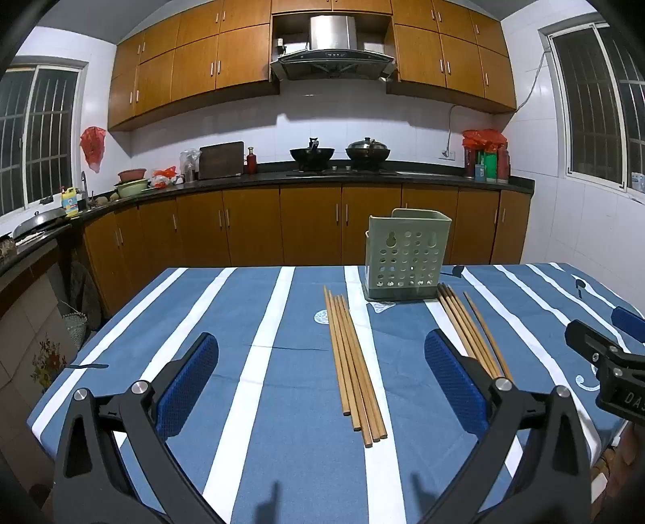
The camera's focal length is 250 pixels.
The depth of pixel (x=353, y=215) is 60.6 inches.
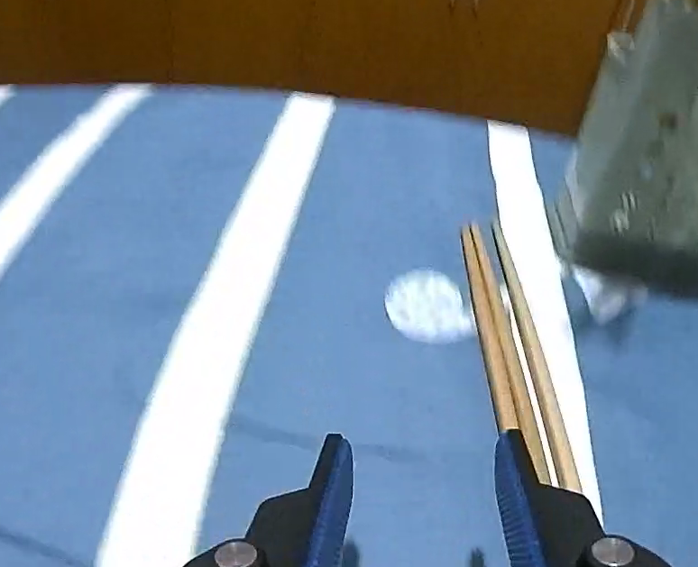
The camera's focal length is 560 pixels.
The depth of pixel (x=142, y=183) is 11.1 inches.
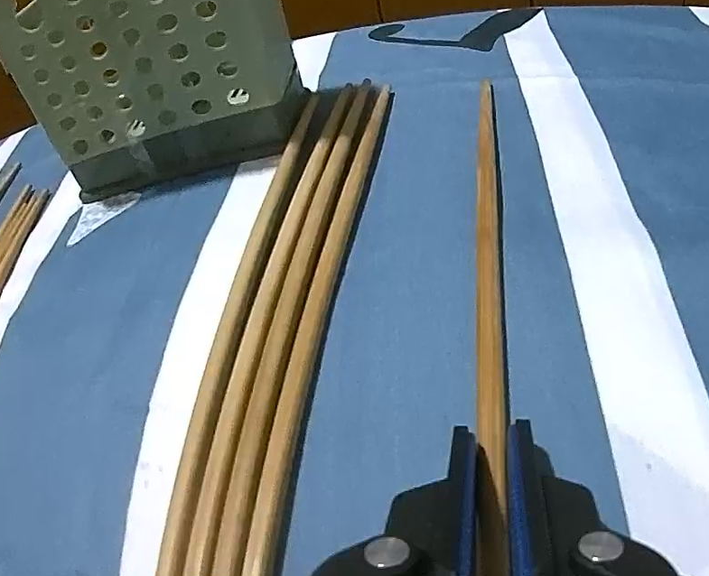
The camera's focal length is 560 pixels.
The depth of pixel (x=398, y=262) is 7.1 inches.
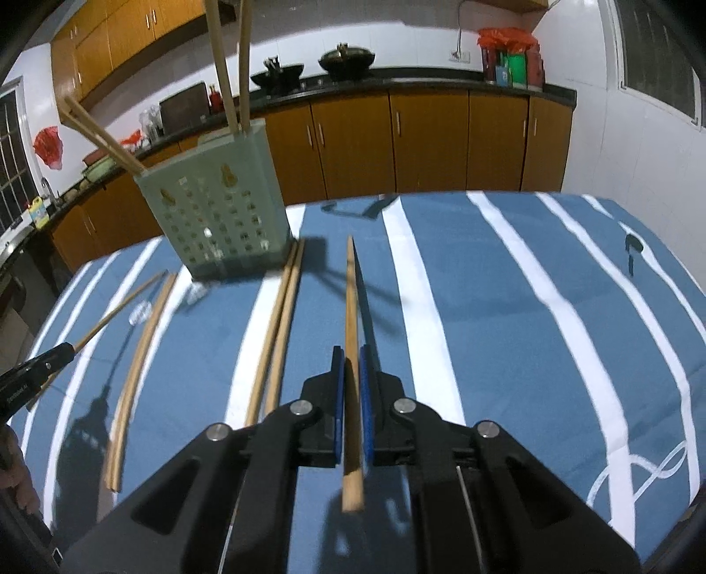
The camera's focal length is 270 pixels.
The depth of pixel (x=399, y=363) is 7.2 inches.
